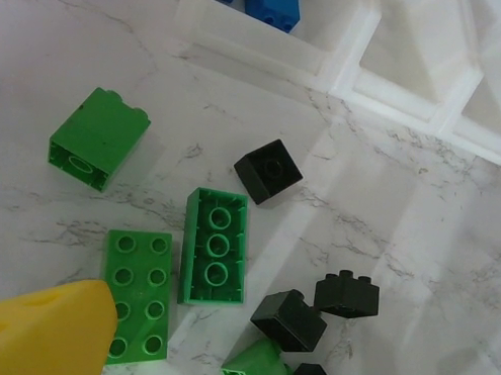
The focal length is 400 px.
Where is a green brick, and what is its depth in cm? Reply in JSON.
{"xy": [94, 141], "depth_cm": 19.5}
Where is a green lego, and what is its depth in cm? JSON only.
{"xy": [212, 270], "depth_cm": 22.2}
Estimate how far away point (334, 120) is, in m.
0.339
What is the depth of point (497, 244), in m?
0.418
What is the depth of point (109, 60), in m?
0.246
